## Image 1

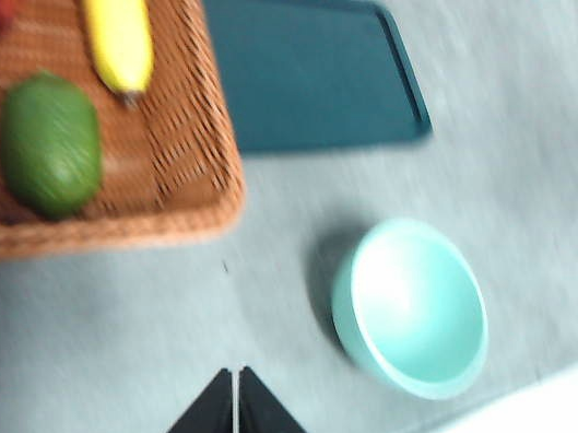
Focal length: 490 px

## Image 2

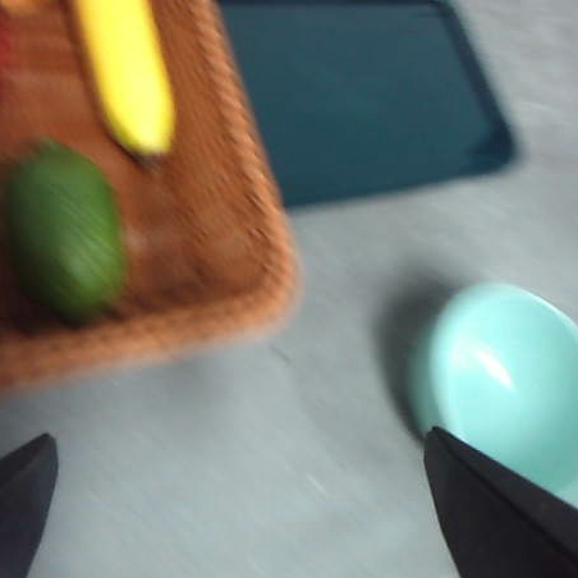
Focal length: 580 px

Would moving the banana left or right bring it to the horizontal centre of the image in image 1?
Right.
